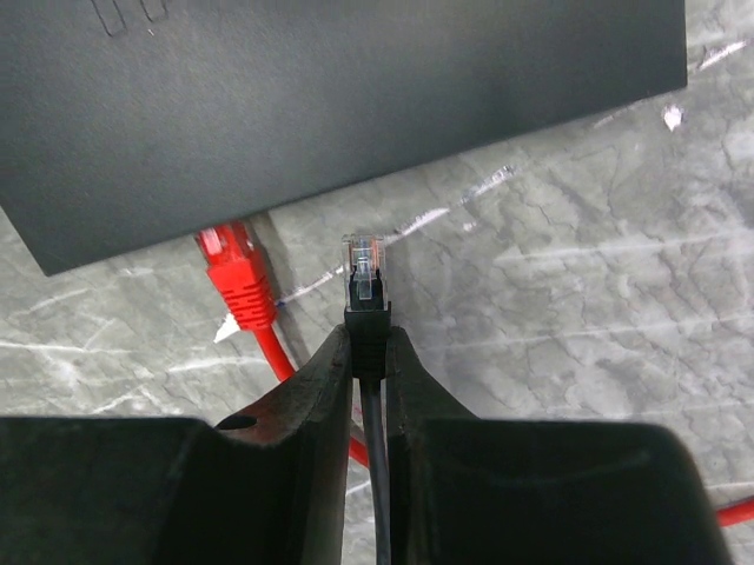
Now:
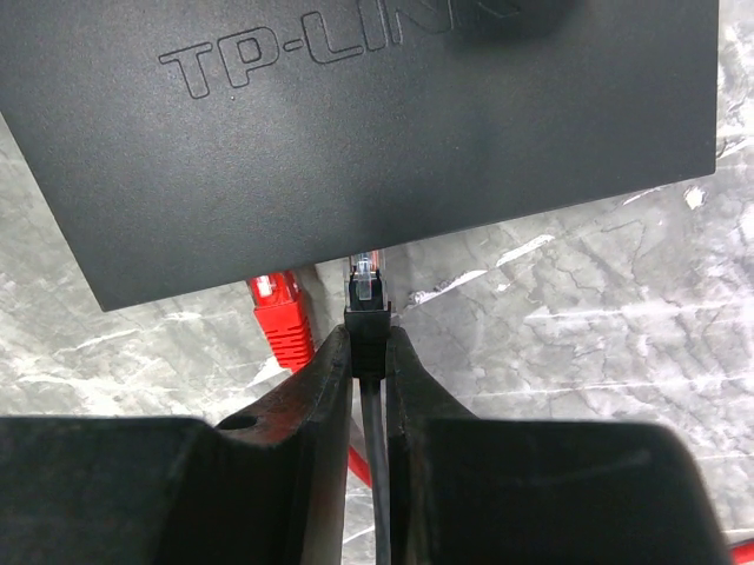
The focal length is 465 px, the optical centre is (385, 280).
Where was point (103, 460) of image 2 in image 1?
on the gripper
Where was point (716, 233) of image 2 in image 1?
[699, 157]
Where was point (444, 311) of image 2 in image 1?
[407, 255]
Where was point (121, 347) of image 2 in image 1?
[76, 308]
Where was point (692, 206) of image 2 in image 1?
[670, 127]
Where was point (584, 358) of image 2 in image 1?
[562, 302]
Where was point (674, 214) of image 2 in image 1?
[651, 137]
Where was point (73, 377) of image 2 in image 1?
[31, 341]
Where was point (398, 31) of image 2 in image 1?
out of view
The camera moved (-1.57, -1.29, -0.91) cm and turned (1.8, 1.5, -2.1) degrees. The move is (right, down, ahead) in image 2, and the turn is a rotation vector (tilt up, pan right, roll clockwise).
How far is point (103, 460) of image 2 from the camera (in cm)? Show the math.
Match in image 1: it moves with the camera, so can't triangulate
Estimated depth ≈ 3.2 cm
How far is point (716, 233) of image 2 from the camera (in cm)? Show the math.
Match in image 1: (699, 157)
Lens distortion: small
Without the rotation = (699, 157) rotated by (-1.8, -1.5, 2.1) degrees = (683, 186)
Shift in y = 186 − 233 = -47 px
Pixels from centre = 186 − 280 = -94 px
Depth = (focal length × move down − pixels from centre × move ahead) ÷ shift = (465 × (-1.29) − (-94) × (-0.91)) ÷ (-47) = (-599.85 − 85.54) ÷ (-47) = -685.39 ÷ (-47) = 14.6 cm
